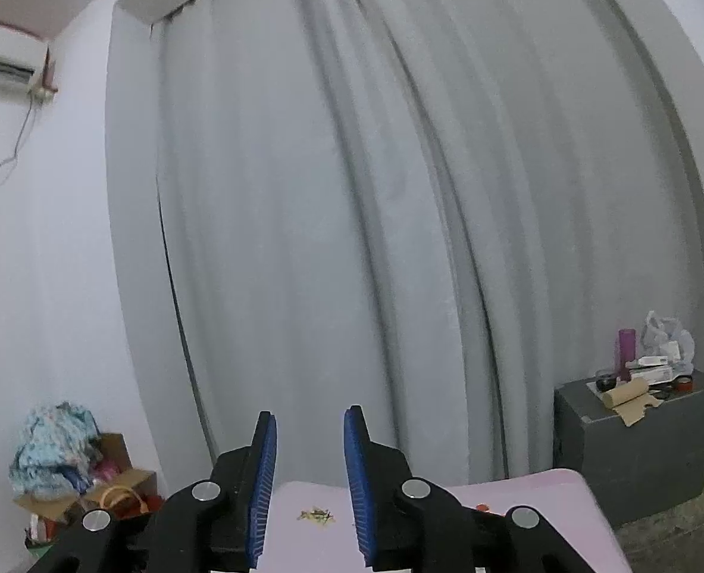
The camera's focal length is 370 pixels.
(1) Quick one: depth of the spot at pixel <119, 376>?
Solution: About 107.8 centimetres.
(2) Calculate the distance from the spot at pixel <42, 165> to the spot at pixel <167, 144>.
Solution: About 63.0 centimetres.
(3) What is the distance between the camera and the spot at pixel <167, 144>?
Solution: About 133.1 centimetres.
